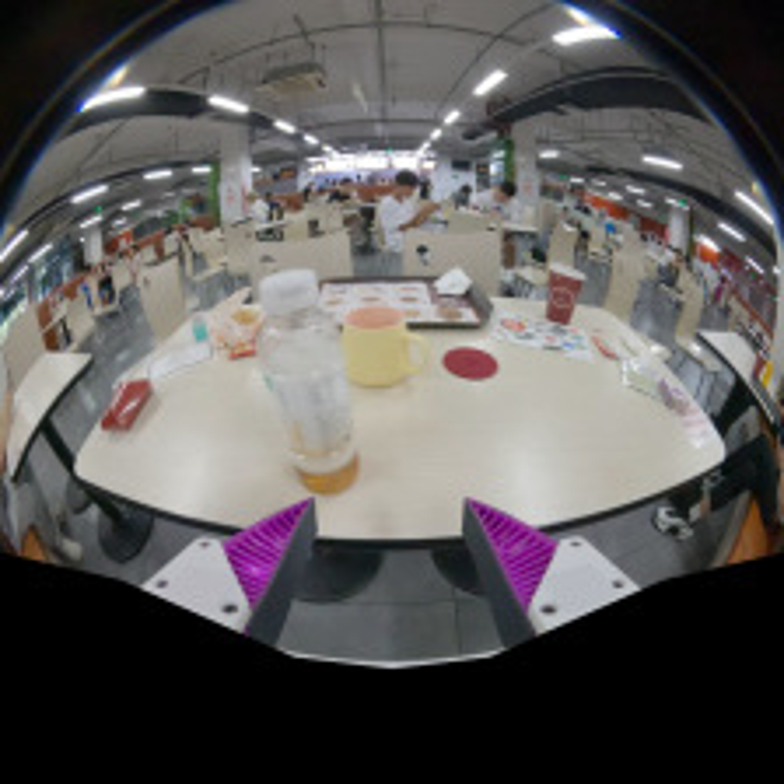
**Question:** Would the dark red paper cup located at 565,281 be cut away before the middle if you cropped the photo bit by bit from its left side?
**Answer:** No.

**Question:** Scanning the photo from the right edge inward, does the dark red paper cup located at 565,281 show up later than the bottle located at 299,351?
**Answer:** No.

